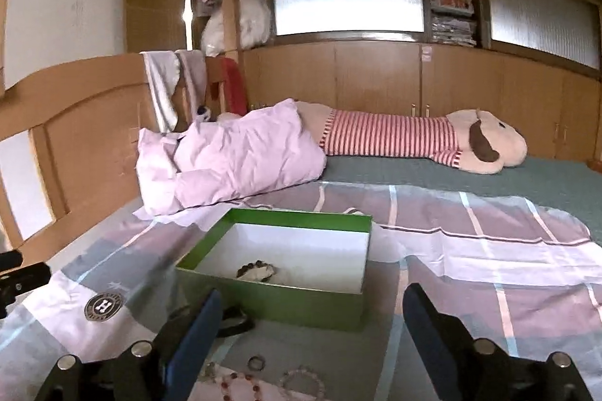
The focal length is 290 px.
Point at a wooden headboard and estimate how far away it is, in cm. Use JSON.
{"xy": [82, 112], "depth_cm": 53.3}
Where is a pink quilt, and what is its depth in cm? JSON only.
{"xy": [259, 152], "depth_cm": 79.4}
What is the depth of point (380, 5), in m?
1.08
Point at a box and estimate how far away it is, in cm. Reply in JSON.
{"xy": [317, 251], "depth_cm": 54.3}
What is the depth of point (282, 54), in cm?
122.5
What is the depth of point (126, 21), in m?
1.53
